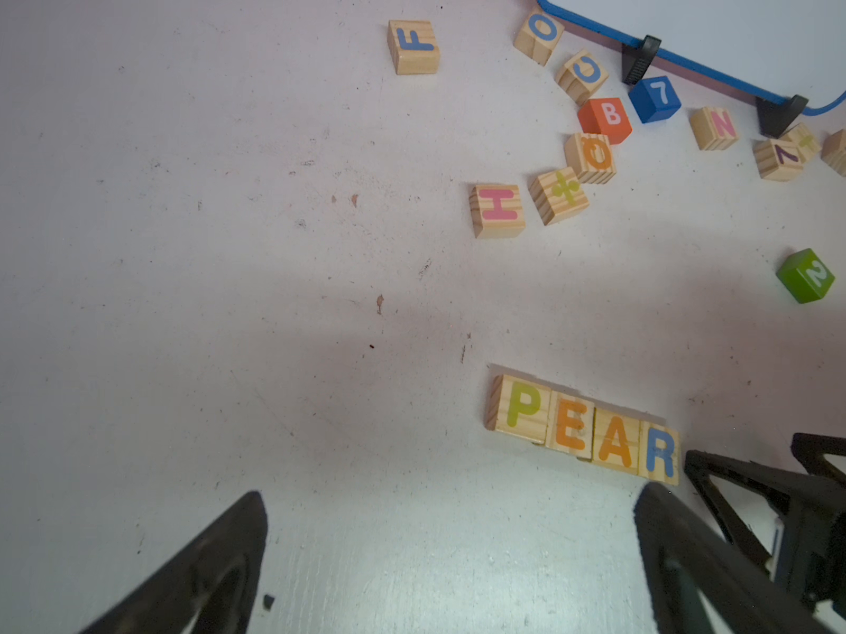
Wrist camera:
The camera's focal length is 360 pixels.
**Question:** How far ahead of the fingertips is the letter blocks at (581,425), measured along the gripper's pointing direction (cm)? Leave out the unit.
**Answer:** 9.0

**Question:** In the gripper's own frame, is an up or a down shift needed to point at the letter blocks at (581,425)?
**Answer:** down

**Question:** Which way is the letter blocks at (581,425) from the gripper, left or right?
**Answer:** right

